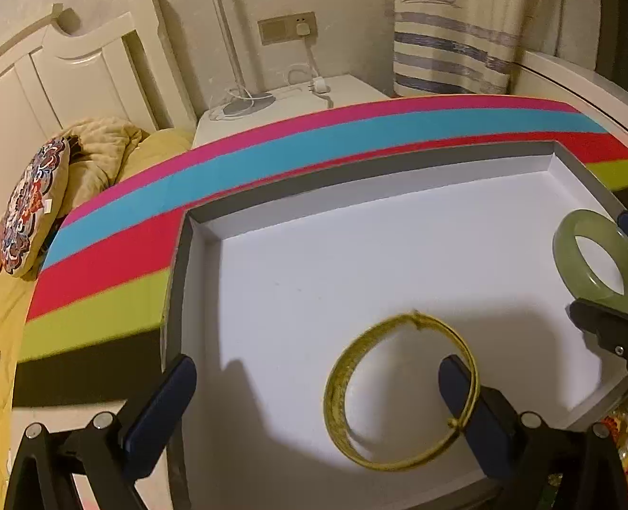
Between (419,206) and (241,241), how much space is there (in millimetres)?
113

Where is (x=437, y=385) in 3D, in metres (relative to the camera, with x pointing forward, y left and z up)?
(0.107, -0.052, -0.054)

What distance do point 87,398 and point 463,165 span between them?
0.946 feet

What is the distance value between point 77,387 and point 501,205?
1.001ft

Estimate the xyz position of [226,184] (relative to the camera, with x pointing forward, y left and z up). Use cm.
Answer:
(23.3, 7.3, 6.0)

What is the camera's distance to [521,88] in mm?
430

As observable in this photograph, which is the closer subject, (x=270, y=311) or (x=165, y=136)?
(x=270, y=311)

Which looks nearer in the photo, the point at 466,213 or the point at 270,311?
the point at 270,311

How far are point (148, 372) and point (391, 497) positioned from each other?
13.5 cm

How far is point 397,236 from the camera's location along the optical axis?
16.1 centimetres

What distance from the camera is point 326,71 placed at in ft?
2.749

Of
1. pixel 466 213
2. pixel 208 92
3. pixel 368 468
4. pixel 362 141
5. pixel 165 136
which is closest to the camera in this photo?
pixel 368 468

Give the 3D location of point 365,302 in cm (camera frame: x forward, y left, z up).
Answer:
(13.8, -2.5, -2.3)

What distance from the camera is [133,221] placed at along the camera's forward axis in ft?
0.743

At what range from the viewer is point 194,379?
10.4 cm

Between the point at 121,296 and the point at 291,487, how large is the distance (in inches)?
6.44

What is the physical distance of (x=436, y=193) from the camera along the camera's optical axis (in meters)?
0.180

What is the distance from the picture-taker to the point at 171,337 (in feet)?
0.379

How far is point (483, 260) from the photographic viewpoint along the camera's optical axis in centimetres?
14.2

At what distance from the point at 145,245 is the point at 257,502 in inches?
7.51

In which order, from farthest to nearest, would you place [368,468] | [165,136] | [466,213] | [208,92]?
[208,92] → [165,136] → [466,213] → [368,468]

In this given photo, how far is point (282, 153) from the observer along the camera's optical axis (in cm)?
25.0

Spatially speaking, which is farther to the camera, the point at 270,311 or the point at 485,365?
the point at 270,311
